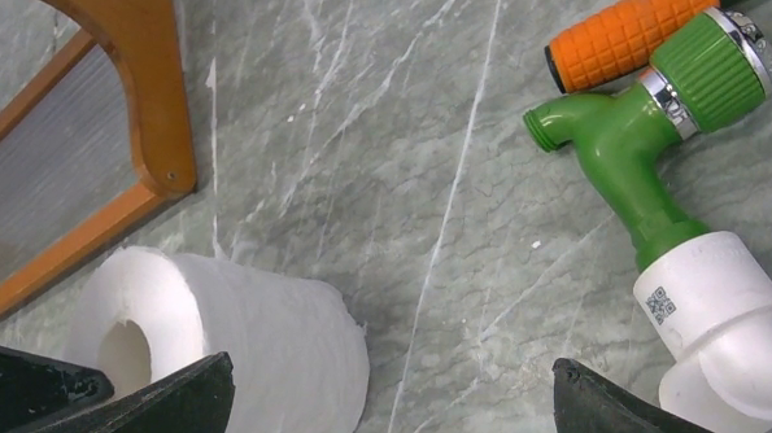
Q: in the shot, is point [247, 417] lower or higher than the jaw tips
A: lower
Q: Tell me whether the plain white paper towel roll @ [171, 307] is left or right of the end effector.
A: left
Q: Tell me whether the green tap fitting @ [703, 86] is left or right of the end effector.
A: right
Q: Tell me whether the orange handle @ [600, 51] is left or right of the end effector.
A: right
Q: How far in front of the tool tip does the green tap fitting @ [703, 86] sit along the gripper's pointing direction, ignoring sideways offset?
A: 9.7 centimeters
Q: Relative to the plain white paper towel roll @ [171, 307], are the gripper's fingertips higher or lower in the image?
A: lower
